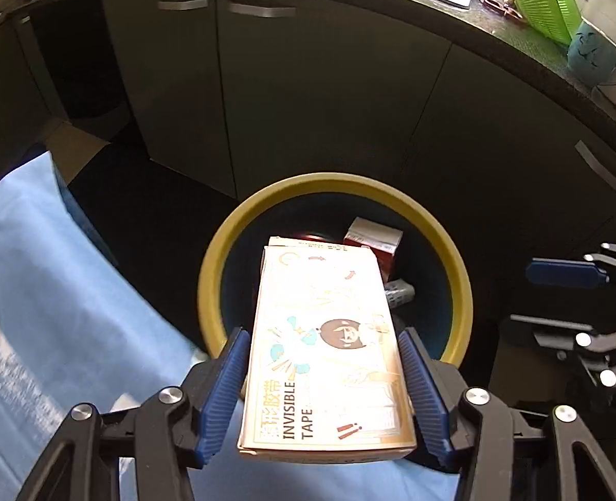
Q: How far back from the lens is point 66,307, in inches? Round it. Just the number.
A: 7
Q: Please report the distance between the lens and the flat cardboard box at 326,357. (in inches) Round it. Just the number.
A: 4
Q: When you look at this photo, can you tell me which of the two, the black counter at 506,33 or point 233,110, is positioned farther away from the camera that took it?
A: point 233,110
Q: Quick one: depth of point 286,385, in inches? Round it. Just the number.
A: 4
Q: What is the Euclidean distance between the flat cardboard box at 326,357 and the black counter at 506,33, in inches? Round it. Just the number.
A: 19
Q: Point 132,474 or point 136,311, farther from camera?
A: point 136,311
